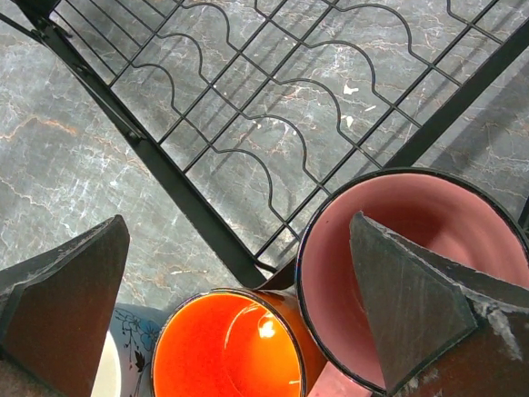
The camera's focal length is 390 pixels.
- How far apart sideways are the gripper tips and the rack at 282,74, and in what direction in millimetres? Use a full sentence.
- The left-right offset of the rack with respect to the end effector is 35 millimeters right.
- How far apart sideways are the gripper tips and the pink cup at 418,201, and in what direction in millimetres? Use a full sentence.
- The left-right offset of the pink cup at 418,201 with respect to the end effector is 74 millimeters right.
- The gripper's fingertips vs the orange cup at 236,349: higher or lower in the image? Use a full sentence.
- In the image, the gripper's fingertips appear higher than the orange cup at 236,349.
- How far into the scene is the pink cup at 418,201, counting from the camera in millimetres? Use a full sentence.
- From the lens, the pink cup at 418,201 is about 161 millimeters away.
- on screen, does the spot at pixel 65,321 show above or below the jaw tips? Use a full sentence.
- The spot at pixel 65,321 appears below the jaw tips in the image.
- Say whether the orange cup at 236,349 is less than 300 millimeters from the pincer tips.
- yes
